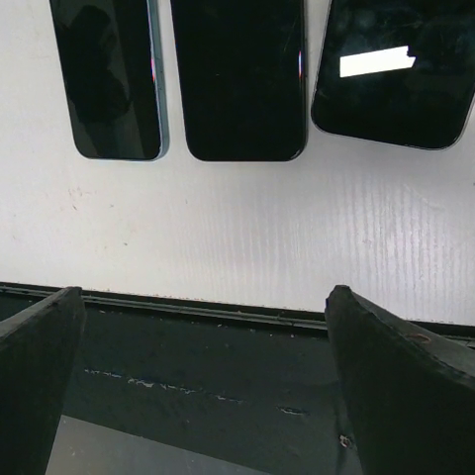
Along the gripper's pointing direction, would the phone located at (239,39) lie beyond a 7 centimeters advance?
yes

